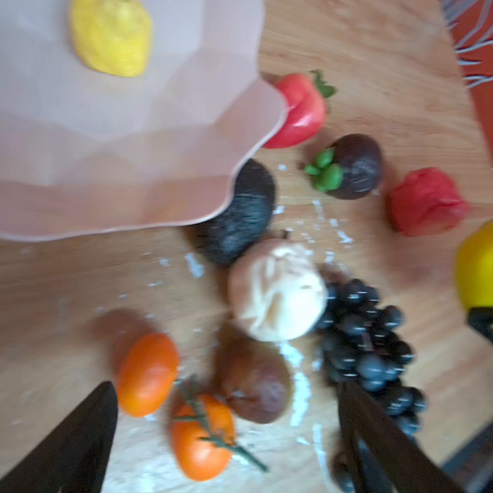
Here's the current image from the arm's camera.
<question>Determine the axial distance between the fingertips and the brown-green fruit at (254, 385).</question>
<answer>52 mm</answer>
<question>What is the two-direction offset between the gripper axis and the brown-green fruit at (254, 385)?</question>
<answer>19 mm to the right, 65 mm down</answer>
